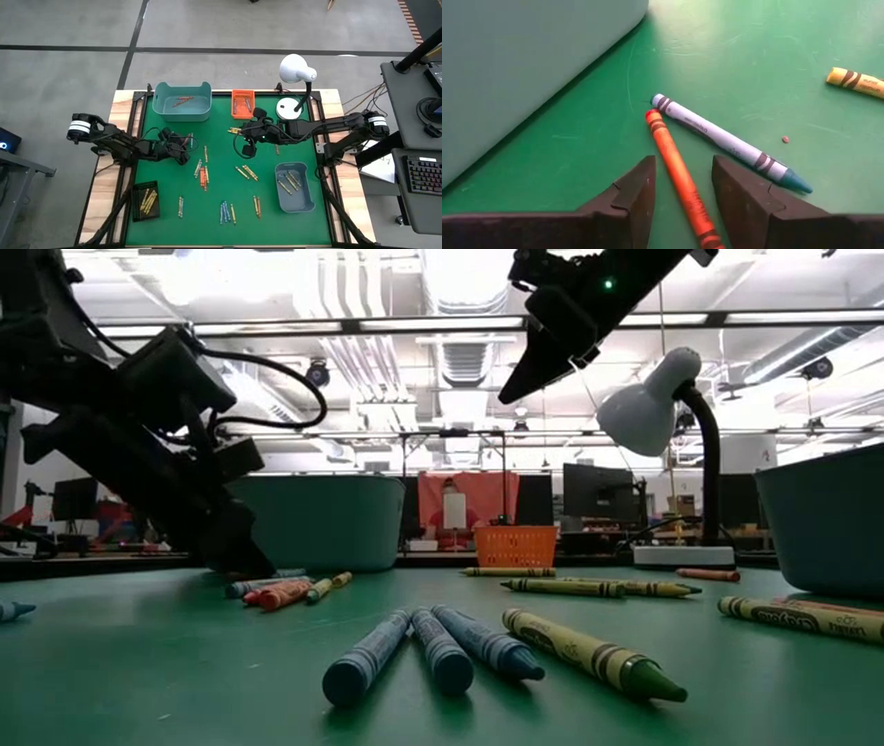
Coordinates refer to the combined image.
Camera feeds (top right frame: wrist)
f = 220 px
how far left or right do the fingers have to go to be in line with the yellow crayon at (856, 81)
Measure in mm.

Approximately 84 millimeters to the right.

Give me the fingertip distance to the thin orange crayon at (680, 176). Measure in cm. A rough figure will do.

I'd put it at 1 centimeter.

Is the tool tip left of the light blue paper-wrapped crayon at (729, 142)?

Yes

